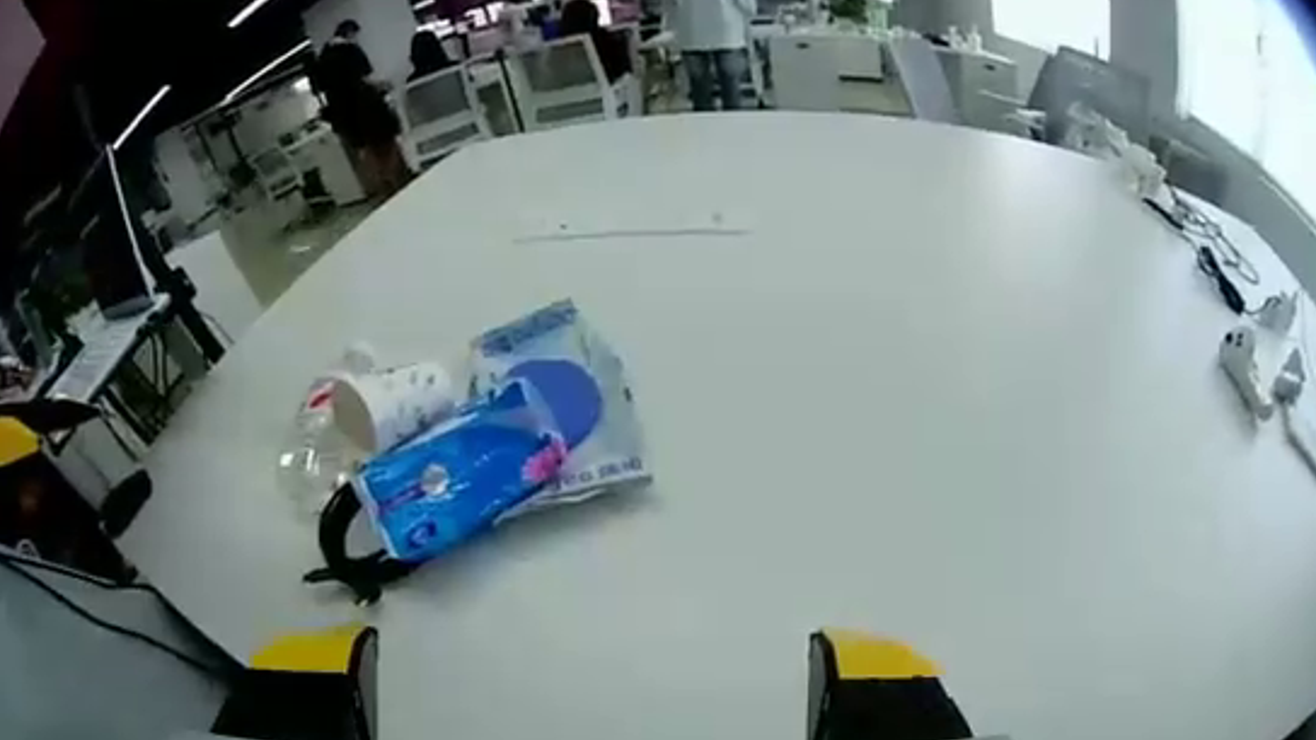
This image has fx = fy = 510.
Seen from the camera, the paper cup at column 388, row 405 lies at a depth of 35 cm.
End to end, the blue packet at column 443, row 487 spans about 14 cm.
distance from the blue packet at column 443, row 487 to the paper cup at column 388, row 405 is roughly 8 cm
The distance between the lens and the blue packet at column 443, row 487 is 31 cm.
